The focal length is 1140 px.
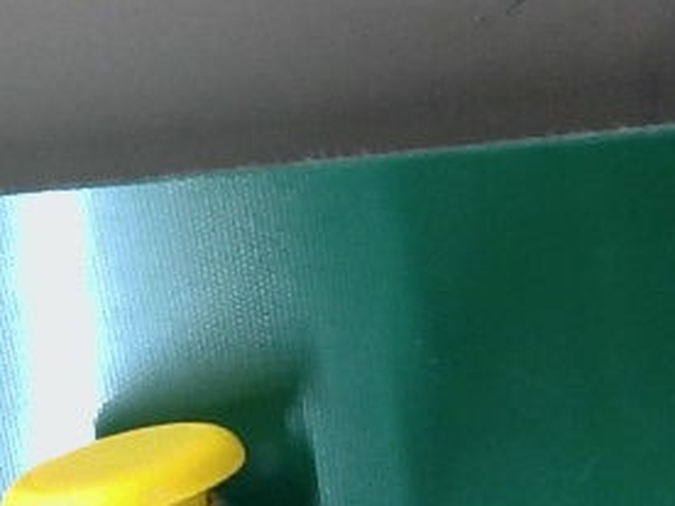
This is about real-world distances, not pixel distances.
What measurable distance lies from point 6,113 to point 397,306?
0.13 metres

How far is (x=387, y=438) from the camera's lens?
19.8 centimetres

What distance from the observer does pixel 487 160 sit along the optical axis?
189 millimetres

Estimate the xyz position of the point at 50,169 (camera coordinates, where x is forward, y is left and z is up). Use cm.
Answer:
(27.7, 6.8, 1.9)

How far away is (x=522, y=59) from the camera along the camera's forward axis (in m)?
0.26

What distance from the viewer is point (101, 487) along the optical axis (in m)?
0.17

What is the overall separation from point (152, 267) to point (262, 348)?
2.4 cm

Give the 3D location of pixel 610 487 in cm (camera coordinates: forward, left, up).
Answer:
(19.2, -4.7, -4.1)

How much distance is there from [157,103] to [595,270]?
12.4 cm

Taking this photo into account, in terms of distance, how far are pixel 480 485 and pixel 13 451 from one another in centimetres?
8.6

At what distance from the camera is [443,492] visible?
19.8 cm

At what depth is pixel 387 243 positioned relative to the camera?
0.19 m

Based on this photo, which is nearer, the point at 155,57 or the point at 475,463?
the point at 475,463

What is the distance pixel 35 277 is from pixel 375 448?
67 millimetres

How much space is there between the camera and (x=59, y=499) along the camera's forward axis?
174 millimetres

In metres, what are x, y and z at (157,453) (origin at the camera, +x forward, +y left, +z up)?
(0.184, 0.029, -0.033)

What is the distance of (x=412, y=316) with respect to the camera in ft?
0.64

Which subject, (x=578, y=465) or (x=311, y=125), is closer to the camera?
(x=578, y=465)

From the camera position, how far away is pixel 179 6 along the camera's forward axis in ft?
0.88

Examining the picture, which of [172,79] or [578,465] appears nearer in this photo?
[578,465]

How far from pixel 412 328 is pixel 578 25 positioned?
96mm
